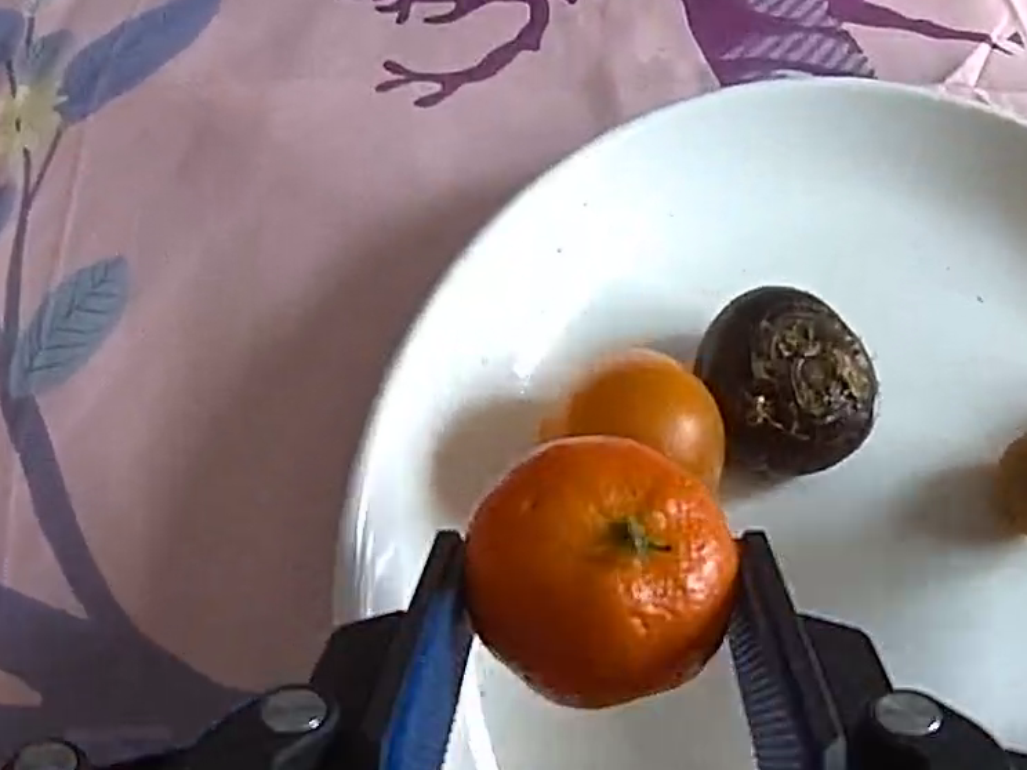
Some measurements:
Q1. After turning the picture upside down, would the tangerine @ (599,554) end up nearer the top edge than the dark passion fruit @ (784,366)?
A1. yes

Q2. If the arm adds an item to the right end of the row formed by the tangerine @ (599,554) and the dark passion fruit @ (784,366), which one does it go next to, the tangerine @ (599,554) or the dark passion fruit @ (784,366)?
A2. the dark passion fruit

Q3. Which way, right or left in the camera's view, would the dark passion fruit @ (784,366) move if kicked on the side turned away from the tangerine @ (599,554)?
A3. left

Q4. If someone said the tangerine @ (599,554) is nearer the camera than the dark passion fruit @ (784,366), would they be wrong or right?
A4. right

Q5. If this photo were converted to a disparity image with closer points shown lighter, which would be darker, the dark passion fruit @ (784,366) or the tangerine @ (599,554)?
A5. the dark passion fruit

